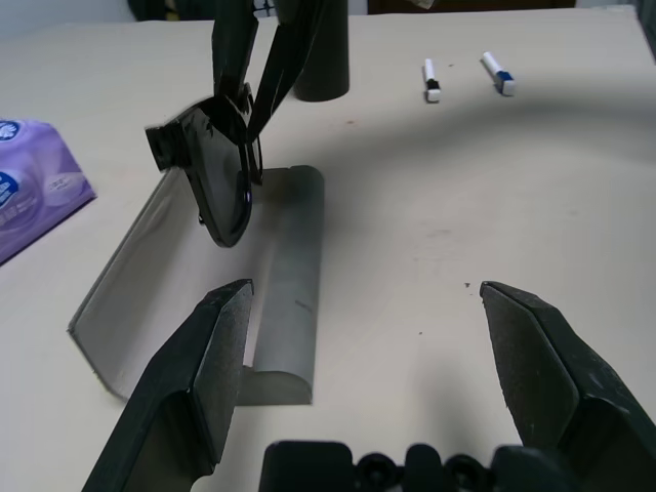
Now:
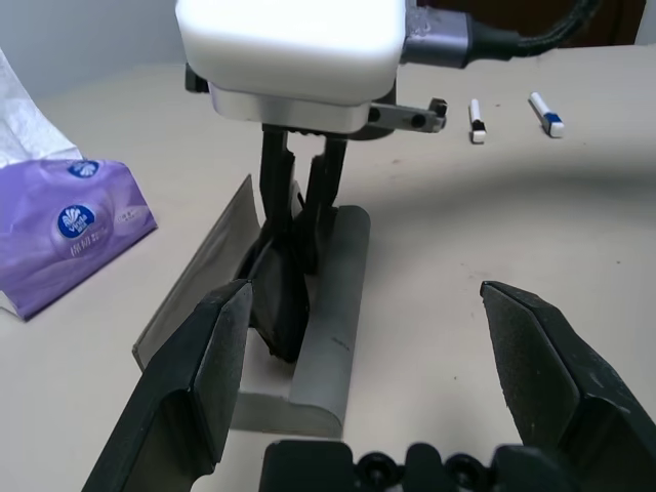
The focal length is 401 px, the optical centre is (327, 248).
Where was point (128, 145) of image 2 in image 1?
[56, 108]
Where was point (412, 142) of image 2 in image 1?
[365, 103]
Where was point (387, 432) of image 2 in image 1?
[356, 392]
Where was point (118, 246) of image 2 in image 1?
[51, 217]
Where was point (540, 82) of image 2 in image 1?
[492, 41]
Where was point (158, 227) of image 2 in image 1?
[97, 196]
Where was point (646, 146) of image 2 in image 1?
[591, 103]
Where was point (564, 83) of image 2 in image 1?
[513, 43]
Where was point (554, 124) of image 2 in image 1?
[506, 82]
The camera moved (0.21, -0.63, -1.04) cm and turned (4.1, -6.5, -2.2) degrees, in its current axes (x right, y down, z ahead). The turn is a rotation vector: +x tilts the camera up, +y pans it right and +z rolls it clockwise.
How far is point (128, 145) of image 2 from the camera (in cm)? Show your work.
In image 1: (56, 108)
Lens distortion: small
Without the rotation = (56, 108) rotated by (-4.1, 6.5, 2.2) degrees = (127, 139)
Shift in y = 139 - 145 = -6 px, too small to triangulate
Depth ~ 53.3 cm
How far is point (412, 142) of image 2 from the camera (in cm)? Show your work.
In image 1: (365, 103)
Lens distortion: small
Without the rotation = (365, 103) rotated by (-4.1, 6.5, 2.2) degrees = (415, 135)
Shift in y = 135 - 142 = -7 px, too small to triangulate
Depth ~ 39.9 cm
